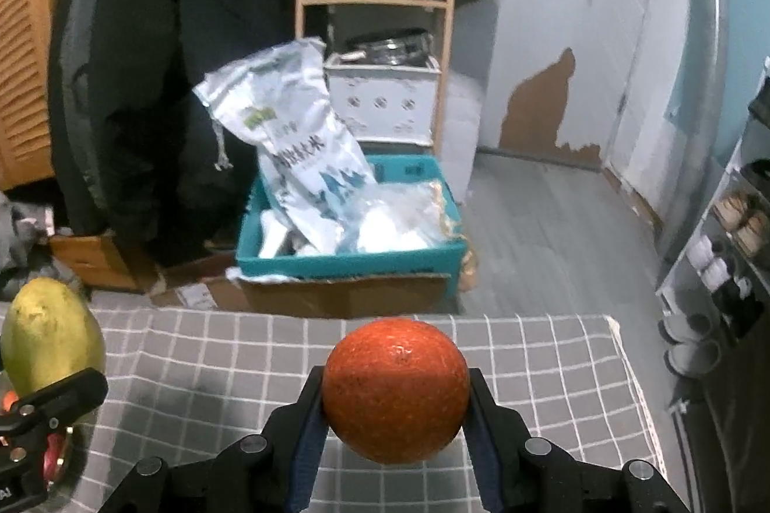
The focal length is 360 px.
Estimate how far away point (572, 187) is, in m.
1.428
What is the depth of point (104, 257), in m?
0.737
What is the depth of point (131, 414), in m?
0.288
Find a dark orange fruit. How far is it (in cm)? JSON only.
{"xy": [396, 380], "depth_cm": 9.0}
